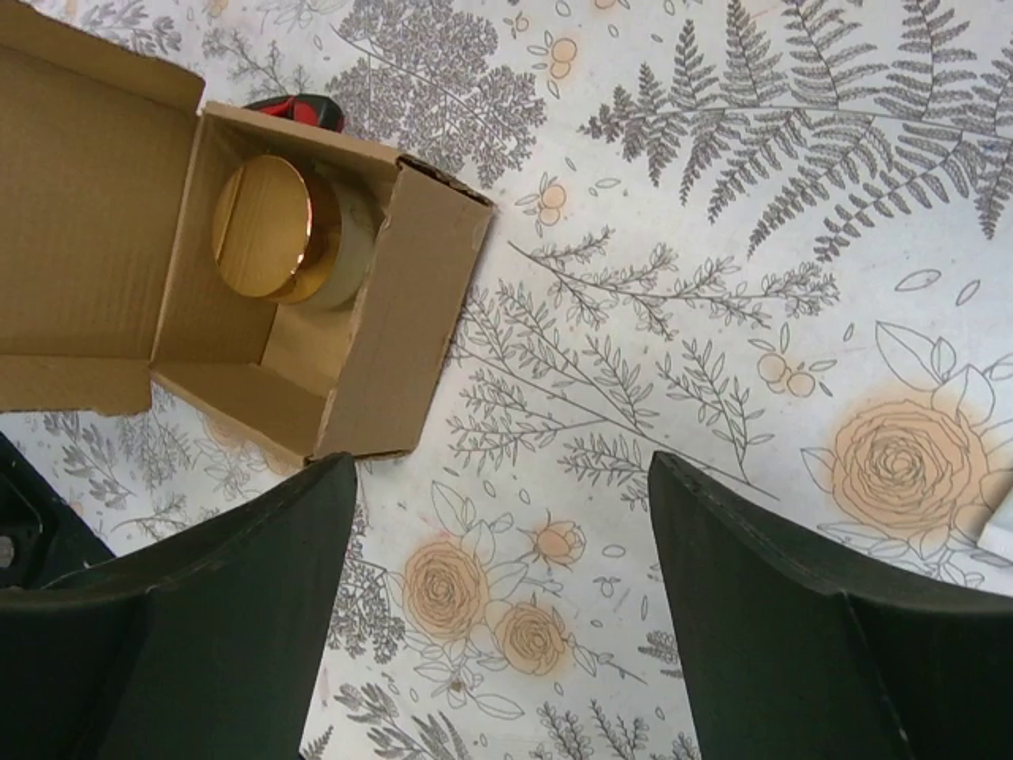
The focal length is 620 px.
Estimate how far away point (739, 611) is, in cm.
9.2
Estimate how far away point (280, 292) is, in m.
0.235
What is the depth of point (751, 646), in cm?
8.8
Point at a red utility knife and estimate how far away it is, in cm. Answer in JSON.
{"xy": [307, 110], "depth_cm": 28.1}
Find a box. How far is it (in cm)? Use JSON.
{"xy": [114, 293], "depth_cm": 23.8}
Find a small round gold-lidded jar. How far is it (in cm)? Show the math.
Pixel: (293, 230)
Edge pixels: (271, 299), (314, 170)
Apparent span = √((314 − 271)² + (299 − 170)²) = 136 px
Actual span ≈ 5.1 cm
Depth = focal length × actual span / apparent span = 620 × 5.1 / 136 = 23.2 cm
